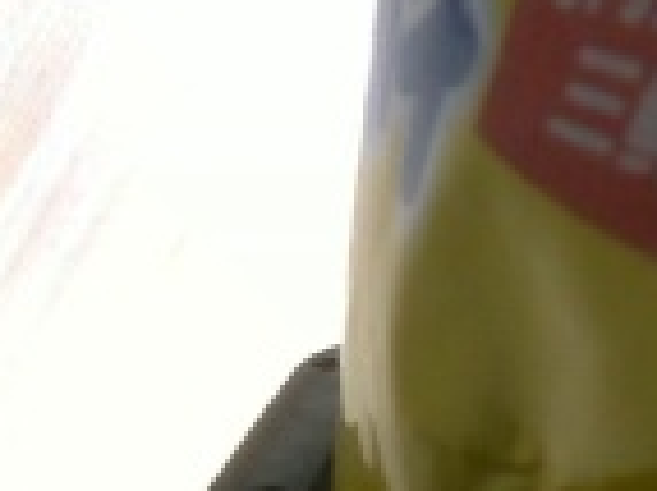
**How far is the spot at (126, 39) from where the picture was taken?**
around 226 millimetres

**Say which is nearer to the lens: the spot at (604, 364) or the spot at (117, 98).**
the spot at (604, 364)

**What's the spatial distance between the spot at (604, 364) and the spot at (126, 39)?**
around 184 millimetres

**Is it the spot at (236, 355) or the spot at (181, 103) that's farther from the camera?**
the spot at (236, 355)

**Is the spot at (149, 103) more distant from the camera than 100 millimetres? Yes or no?**
yes

**The spot at (259, 149) is how far from the camera?**
around 255 millimetres

